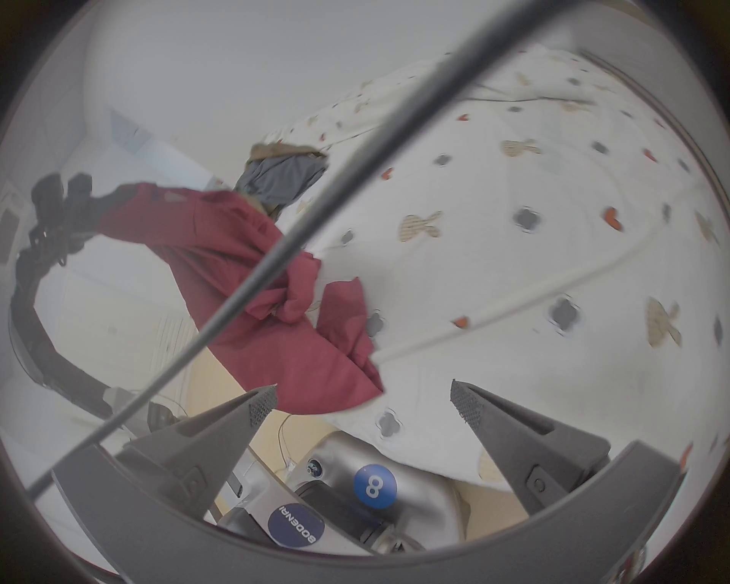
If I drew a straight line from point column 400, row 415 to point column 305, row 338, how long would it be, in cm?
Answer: 17.2
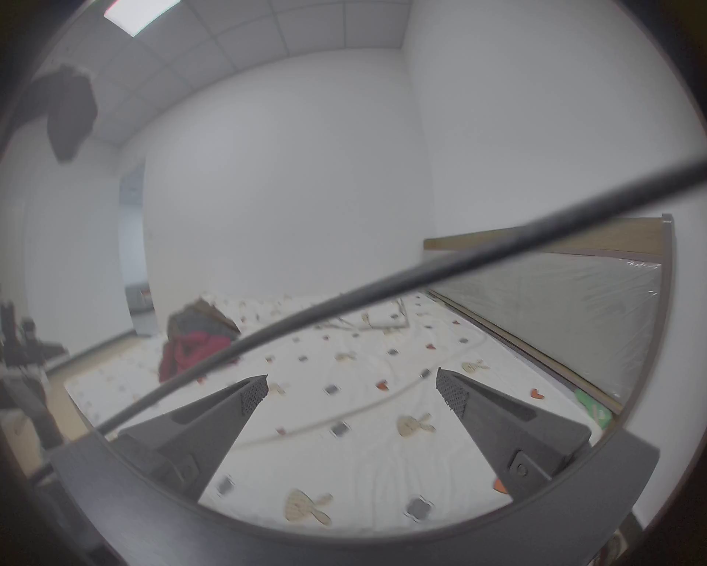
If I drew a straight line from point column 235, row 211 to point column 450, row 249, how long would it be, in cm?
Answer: 170.1
